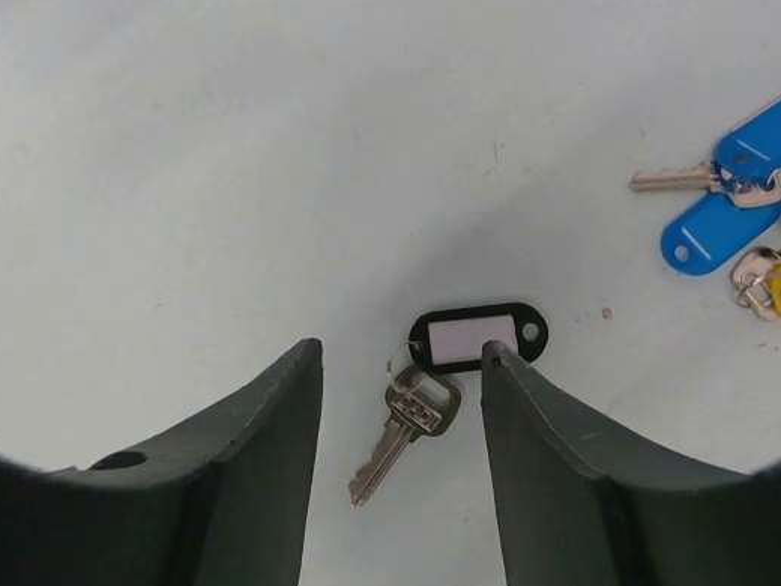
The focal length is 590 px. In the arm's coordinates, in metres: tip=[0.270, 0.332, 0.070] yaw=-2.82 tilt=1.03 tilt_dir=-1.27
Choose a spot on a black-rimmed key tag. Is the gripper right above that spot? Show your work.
Black-rimmed key tag: at (446, 340)
Where the gripper would land: (399, 359)
Error right in the image: about 0.016 m
Error up in the image: about 0.006 m
Image right, in the arm's axes = (cos(yaw), sin(yaw)) = (cos(-2.82), sin(-2.82)) = (-0.949, -0.316)
Image up, in the arm's axes = (-sin(yaw), cos(yaw)) = (0.316, -0.949)
Move = error right * image right + error up * image up = 0.016 * (-0.949, -0.316) + 0.006 * (0.316, -0.949) = (-0.013, -0.011) m
Target = tip + move = (0.270, 0.332) + (-0.013, -0.011) = (0.257, 0.321) m
Length of the move = sqrt((-0.013)^2 + (-0.011)^2) = 0.017 m
Lined up (within 0.02 m)? 0.017 < 0.02, so yes
